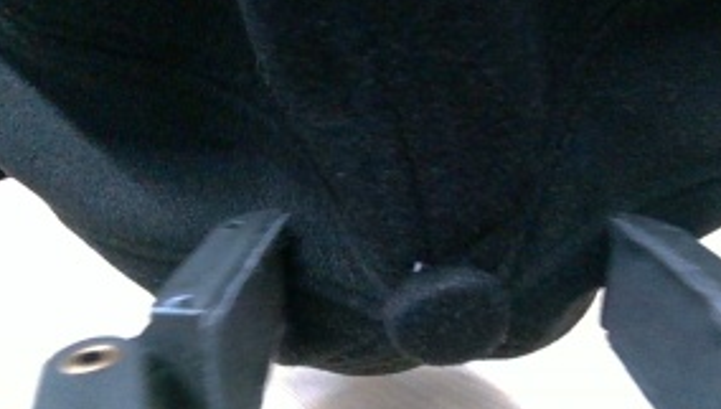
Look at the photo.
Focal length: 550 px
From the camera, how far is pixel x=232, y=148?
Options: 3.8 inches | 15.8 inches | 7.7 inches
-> 3.8 inches
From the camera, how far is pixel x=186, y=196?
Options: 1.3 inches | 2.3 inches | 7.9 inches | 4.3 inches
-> 4.3 inches
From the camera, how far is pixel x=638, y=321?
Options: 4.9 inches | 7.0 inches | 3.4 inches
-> 3.4 inches
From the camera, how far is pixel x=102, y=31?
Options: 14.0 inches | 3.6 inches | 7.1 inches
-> 3.6 inches
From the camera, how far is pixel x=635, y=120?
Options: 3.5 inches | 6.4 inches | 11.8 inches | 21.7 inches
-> 3.5 inches
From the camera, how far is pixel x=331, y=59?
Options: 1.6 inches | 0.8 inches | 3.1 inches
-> 3.1 inches
